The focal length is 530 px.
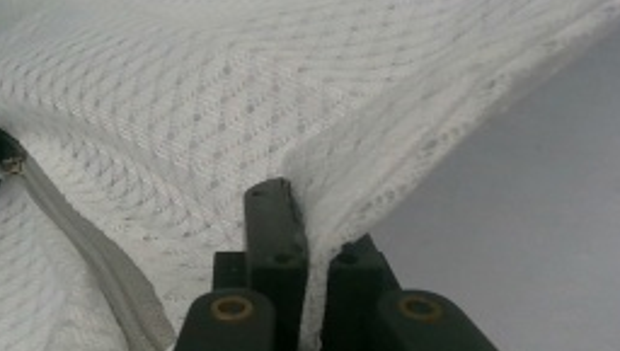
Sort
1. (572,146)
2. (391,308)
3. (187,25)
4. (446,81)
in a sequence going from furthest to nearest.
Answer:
(187,25), (572,146), (446,81), (391,308)

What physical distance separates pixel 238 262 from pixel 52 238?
0.390 ft

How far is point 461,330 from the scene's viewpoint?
2.64 inches

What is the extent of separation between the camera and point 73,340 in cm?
15.7

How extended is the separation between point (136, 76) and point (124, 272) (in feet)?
0.223

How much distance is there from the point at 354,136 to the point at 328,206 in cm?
2.4

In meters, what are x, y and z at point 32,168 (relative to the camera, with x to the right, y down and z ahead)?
(-0.106, -0.003, 0.191)

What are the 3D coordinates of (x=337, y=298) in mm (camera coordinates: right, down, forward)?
(4, 19, 79)

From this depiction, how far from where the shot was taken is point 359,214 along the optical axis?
9.1 centimetres

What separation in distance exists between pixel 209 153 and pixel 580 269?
0.338ft

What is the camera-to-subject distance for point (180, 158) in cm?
16.4

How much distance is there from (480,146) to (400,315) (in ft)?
0.284

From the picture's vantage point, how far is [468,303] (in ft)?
0.439

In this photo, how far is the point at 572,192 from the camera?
0.440 ft

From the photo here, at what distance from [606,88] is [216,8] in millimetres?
127

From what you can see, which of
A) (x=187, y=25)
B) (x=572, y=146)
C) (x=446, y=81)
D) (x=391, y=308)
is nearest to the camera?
(x=391, y=308)

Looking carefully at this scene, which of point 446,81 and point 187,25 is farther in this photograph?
point 187,25

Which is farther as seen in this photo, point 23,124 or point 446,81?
point 23,124

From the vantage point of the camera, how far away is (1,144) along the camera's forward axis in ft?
0.588

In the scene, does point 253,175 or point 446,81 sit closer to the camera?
point 446,81

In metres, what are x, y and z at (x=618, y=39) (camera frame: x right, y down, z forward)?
(0.078, -0.034, 0.144)

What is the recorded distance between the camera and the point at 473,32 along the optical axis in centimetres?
14.1

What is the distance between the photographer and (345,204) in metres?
0.093
